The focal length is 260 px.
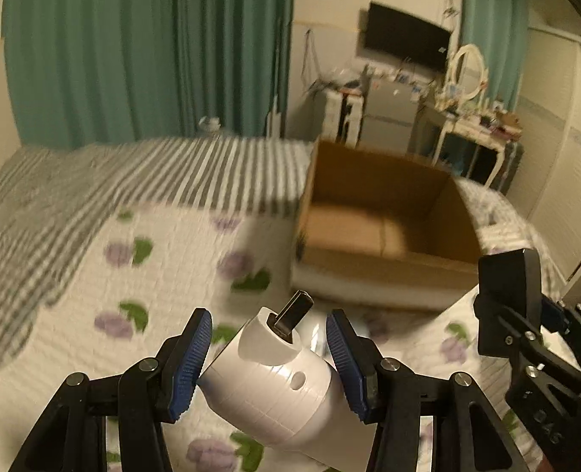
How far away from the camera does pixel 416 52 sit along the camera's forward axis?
152.8 cm

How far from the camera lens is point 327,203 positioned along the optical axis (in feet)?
1.343

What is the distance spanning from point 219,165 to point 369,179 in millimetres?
264

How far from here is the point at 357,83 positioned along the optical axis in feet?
4.990

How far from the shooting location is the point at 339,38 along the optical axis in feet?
5.148

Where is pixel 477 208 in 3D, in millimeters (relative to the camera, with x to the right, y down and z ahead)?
(377, -59, 426)

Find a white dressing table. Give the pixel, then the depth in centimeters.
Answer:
(473, 136), 155.1 centimeters

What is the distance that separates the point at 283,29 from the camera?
1.555 metres

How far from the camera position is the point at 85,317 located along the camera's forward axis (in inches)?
8.23

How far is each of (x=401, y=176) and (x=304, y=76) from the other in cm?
185.5

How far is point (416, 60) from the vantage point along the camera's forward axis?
157.3 cm

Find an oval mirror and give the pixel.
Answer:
[467,70]

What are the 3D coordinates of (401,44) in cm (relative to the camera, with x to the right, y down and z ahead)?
(90.0, -149.6, 150.2)

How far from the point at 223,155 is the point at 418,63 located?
6.700ft

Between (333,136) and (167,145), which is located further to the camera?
(333,136)

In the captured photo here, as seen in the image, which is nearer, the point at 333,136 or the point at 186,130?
the point at 333,136

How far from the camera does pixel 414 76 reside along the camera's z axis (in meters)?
1.693

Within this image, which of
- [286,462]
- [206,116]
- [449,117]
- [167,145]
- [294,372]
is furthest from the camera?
[206,116]

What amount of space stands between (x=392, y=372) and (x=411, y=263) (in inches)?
6.56
